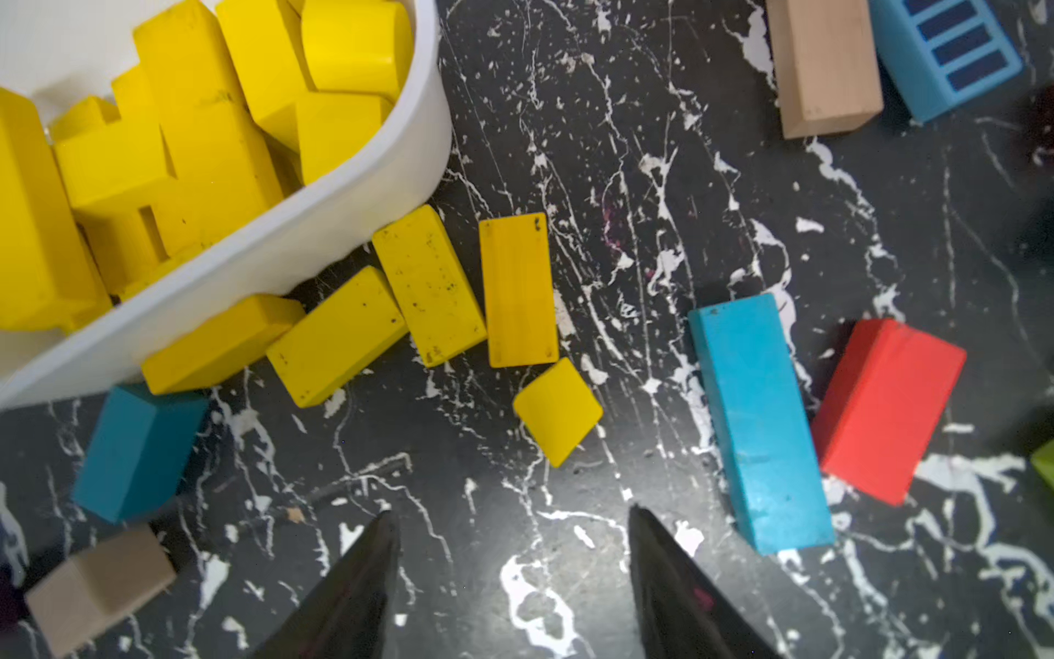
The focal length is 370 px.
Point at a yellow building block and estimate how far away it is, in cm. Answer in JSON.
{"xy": [411, 243], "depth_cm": 15.8}
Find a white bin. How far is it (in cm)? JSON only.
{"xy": [261, 259], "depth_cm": 12.4}
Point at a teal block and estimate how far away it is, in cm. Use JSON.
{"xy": [144, 435], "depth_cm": 15.7}
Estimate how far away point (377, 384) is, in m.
0.171
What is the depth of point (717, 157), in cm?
16.2
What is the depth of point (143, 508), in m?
0.165
